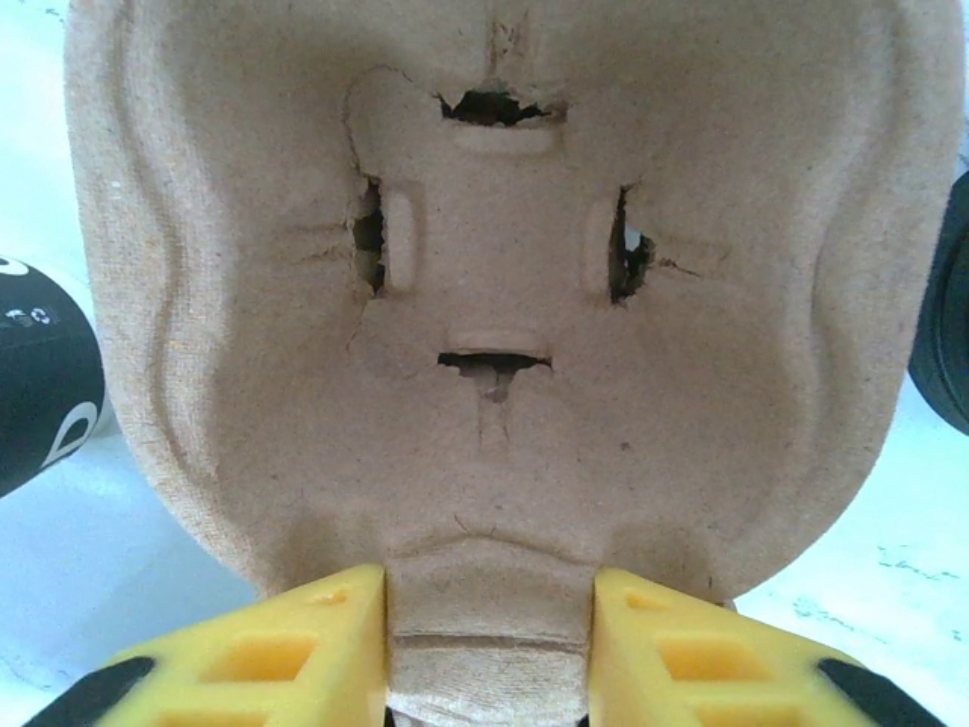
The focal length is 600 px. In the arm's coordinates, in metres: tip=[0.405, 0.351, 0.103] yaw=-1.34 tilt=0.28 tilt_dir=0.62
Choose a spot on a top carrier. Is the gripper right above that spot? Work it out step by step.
Top carrier: at (500, 273)
Where the gripper would land: (488, 598)
Gap right in the picture: about -0.001 m
Gap up in the picture: about 0.049 m
Picture right, in the arm's axes = (cos(yaw), sin(yaw)) = (cos(-1.34), sin(-1.34)) = (0.229, -0.973)
Picture up, in the arm's axes = (-sin(yaw), cos(yaw)) = (0.973, 0.229)
Move = gap right * picture right + gap up * picture up = -0.001 * (0.229, -0.973) + 0.049 * (0.973, 0.229) = (0.047, 0.012) m
Goal = tip + move = (0.405, 0.351) + (0.047, 0.012) = (0.452, 0.363) m
Length of the move = sqrt(0.047^2 + 0.012^2) = 0.049 m
Lined up (within 0.02 m)? 0.049 >= 0.02, so no
